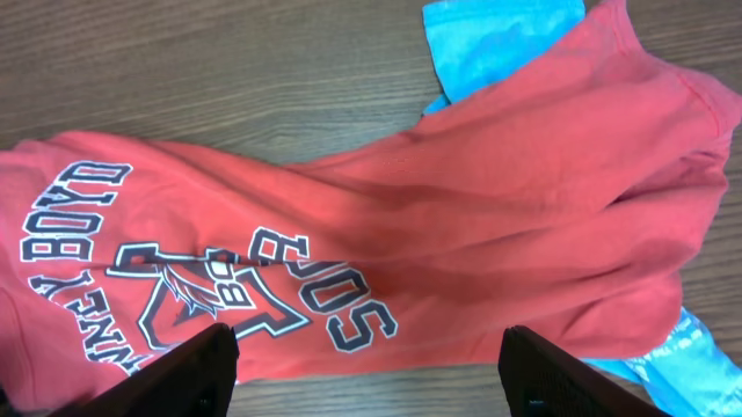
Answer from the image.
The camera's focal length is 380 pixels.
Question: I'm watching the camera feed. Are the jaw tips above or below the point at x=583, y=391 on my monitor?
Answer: Above.

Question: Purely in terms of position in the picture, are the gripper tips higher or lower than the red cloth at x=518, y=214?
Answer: Lower.

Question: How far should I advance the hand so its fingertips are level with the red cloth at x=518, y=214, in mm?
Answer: Approx. 183mm.

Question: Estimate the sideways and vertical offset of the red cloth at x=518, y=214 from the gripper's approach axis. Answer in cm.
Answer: Right 11.2cm and down 5.1cm.

